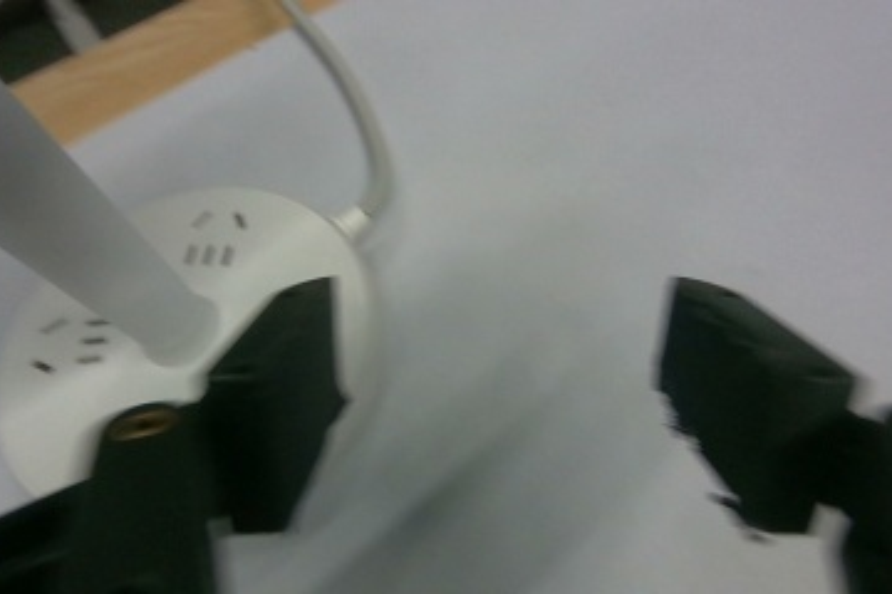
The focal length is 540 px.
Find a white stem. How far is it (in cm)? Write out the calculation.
Pixel: (8, 181)
Edges: (10, 250), (86, 179)
Span in the image = sqrt((86 - 10)^2 + (250 - 179)^2) = 104 px
Physical span ≈ 2.0 cm
Distance = focal length * physical span / span in the image = 540 * 2.0 / 104 = 10.4 cm
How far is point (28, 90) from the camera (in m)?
0.306
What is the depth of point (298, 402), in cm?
8.0
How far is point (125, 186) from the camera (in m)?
0.237
